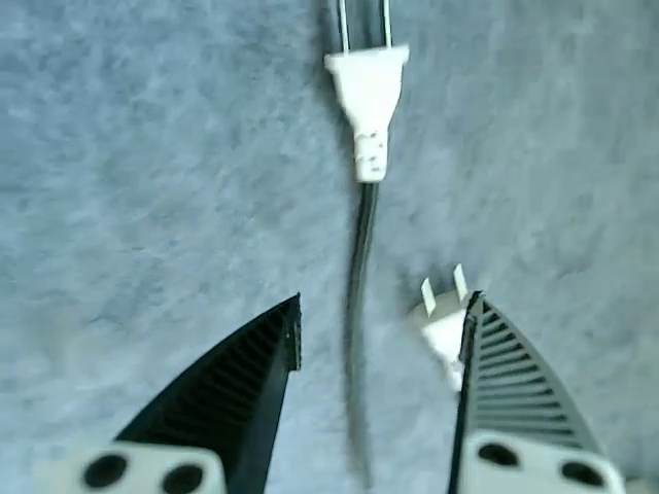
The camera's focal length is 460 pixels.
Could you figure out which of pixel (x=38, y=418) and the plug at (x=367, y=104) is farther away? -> pixel (x=38, y=418)
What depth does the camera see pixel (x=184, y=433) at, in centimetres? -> 8.4 centimetres
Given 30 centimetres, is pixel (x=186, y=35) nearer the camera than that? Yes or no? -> yes
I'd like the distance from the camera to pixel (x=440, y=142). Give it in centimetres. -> 15.5 centimetres
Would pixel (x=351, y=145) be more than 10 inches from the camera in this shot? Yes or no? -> no
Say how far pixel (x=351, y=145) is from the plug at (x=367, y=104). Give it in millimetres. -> 17 millimetres
